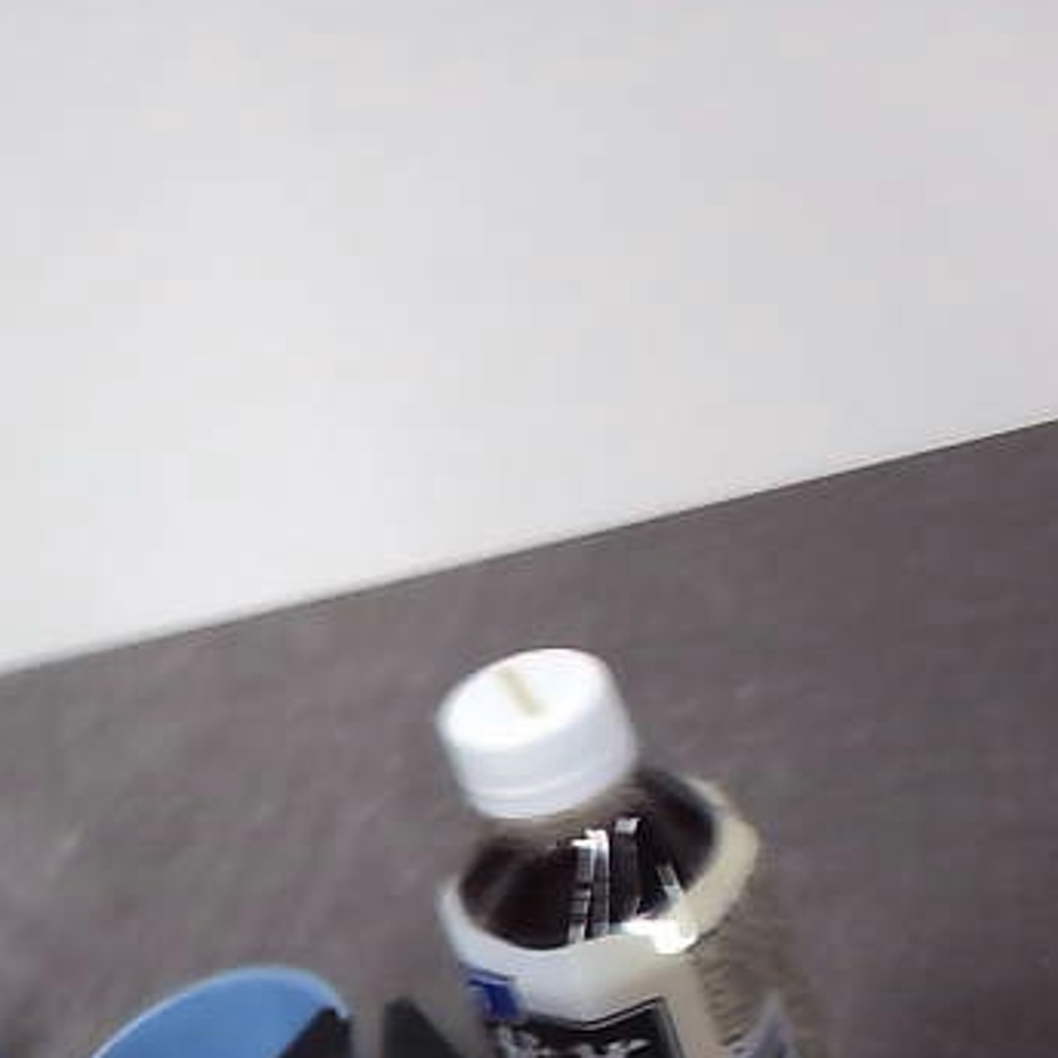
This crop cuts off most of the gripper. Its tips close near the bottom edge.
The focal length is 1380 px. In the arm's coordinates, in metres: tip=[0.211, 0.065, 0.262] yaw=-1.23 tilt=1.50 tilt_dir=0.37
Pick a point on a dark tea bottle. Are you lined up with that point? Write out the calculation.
Dark tea bottle: at (613, 914)
Going straight down, the gripper lands: below the picture
Offset right in the picture ≈ 0.019 m
Offset up in the picture ≈ 0.104 m
Picture right, in the arm's axes = (cos(yaw), sin(yaw)) = (cos(-1.23), sin(-1.23)) = (0.334, -0.942)
Picture up, in the arm's axes = (-sin(yaw), cos(yaw)) = (0.942, 0.334)
Move = offset right * picture right + offset up * picture up = 0.019 * (0.334, -0.942) + 0.104 * (0.942, 0.334) = (0.104, 0.017) m
Goal = tip + move = (0.211, 0.065) + (0.104, 0.017) = (0.315, 0.082) m
Distance to move = sqrt(0.104^2 + 0.017^2) = 0.105 m
Lined up (within 0.02 m)? 0.105 >= 0.02, so no
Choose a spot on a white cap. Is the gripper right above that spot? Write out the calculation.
White cap: at (536, 730)
Going straight down, the gripper lands: below the picture
Offset right in the picture ≈ 0.018 m
Offset up in the picture ≈ 0.118 m
Picture right, in the arm's axes = (cos(yaw), sin(yaw)) = (cos(-1.23), sin(-1.23)) = (0.334, -0.942)
Picture up, in the arm's axes = (-sin(yaw), cos(yaw)) = (0.942, 0.334)
Move = offset right * picture right + offset up * picture up = 0.018 * (0.334, -0.942) + 0.118 * (0.942, 0.334) = (0.117, 0.022) m
Goal = tip + move = (0.211, 0.065) + (0.117, 0.022) = (0.328, 0.087) m
Distance to move = sqrt(0.117^2 + 0.022^2) = 0.119 m
Lined up (within 0.02 m)? 0.119 >= 0.02, so no
